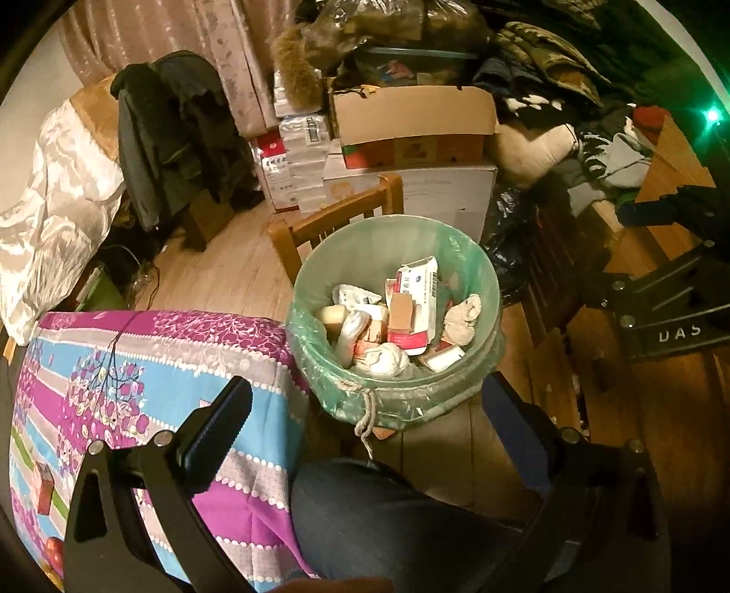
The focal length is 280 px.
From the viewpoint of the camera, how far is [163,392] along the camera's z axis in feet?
0.86

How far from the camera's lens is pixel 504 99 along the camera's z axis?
47.4 centimetres

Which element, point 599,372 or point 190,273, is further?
point 190,273

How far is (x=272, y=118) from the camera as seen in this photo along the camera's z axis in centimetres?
93.9

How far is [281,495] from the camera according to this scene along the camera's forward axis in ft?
0.67

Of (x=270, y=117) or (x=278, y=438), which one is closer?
(x=278, y=438)

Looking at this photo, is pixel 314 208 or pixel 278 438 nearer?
pixel 278 438

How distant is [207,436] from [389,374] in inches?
9.83

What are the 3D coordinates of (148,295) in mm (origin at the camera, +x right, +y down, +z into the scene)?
(-1096, -31, 1078)

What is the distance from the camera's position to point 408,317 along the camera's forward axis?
34.7 centimetres

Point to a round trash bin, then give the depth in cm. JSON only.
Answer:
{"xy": [475, 379], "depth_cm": 25.3}

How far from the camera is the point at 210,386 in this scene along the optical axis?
10.38 inches

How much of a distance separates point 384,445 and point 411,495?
50.2 centimetres

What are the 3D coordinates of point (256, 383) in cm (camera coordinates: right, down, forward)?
(-11.8, 8.8, 27.2)

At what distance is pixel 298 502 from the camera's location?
0.20 metres

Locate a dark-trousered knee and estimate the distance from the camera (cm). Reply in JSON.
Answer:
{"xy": [388, 511], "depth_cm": 18.0}

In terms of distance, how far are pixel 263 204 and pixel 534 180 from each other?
52.31 inches

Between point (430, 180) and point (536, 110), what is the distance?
13.77 inches

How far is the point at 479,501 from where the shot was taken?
541mm
